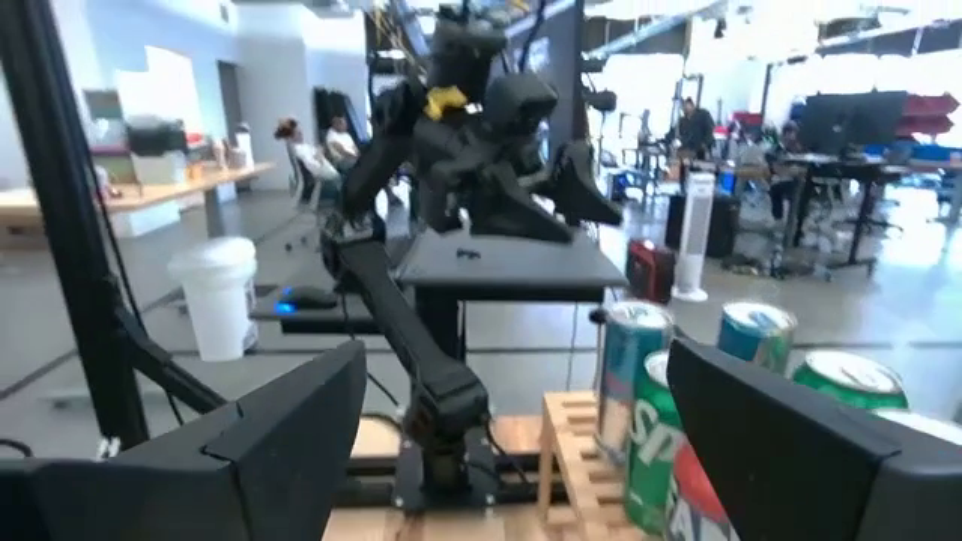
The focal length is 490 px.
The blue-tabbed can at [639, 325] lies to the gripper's right.
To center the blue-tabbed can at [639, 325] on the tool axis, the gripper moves 11 centimetres to the right and 11 centimetres down.
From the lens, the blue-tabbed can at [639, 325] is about 37 centimetres away.
